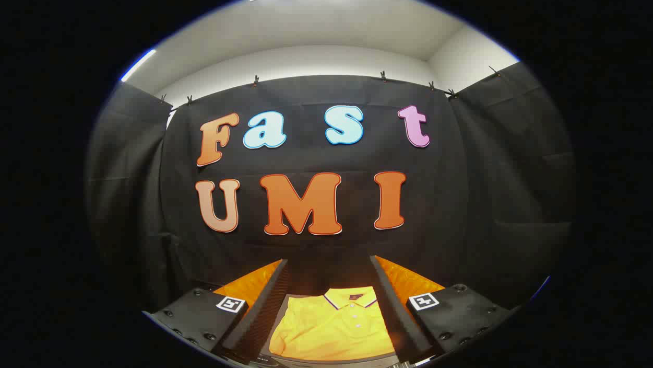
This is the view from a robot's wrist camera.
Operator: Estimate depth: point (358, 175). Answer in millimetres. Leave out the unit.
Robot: 764
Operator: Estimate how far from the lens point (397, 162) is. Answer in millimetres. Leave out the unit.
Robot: 767
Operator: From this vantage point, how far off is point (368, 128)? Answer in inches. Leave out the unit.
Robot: 30.9
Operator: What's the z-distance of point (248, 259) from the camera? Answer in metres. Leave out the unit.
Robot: 0.765
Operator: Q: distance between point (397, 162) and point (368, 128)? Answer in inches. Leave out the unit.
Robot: 9.3
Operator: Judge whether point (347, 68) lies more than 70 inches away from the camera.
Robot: No
